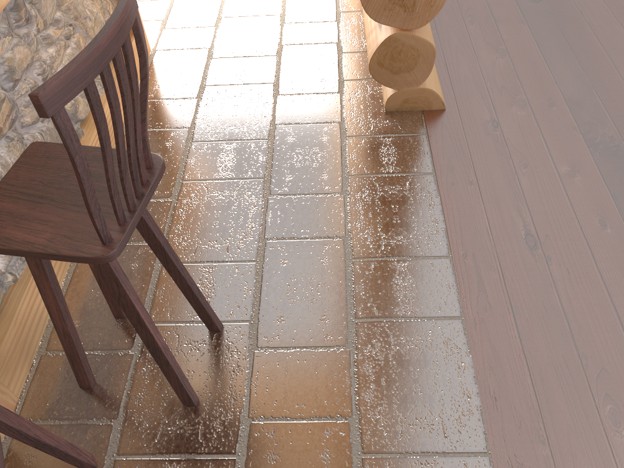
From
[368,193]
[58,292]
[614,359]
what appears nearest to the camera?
[58,292]

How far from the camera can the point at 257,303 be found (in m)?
2.22

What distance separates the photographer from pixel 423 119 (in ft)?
9.68

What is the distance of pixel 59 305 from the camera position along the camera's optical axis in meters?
1.64

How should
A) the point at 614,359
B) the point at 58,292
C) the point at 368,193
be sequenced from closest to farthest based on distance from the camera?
1. the point at 58,292
2. the point at 614,359
3. the point at 368,193

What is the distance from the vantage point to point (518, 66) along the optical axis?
3226 millimetres

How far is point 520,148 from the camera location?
276 centimetres

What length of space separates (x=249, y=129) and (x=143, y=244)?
35.3 inches

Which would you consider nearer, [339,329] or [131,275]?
[339,329]

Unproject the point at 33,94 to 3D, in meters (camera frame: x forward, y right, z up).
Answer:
(0.93, -0.47, 0.24)

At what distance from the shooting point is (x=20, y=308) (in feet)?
6.65

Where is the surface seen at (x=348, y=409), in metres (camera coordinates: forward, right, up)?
(1.91, 0.12, -0.61)

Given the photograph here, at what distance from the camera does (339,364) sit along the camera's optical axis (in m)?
2.03

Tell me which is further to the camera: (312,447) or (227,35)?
(227,35)

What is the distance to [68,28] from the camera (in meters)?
2.59

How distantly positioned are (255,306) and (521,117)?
69.1 inches

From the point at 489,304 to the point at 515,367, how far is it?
10.8 inches

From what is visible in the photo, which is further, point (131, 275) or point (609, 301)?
point (131, 275)

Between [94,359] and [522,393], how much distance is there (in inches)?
61.5

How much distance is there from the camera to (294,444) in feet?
6.03

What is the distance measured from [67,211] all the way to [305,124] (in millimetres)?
1753

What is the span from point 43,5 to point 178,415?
1775mm

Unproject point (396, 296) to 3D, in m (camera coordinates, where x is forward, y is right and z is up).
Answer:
(2.21, 0.34, -0.25)
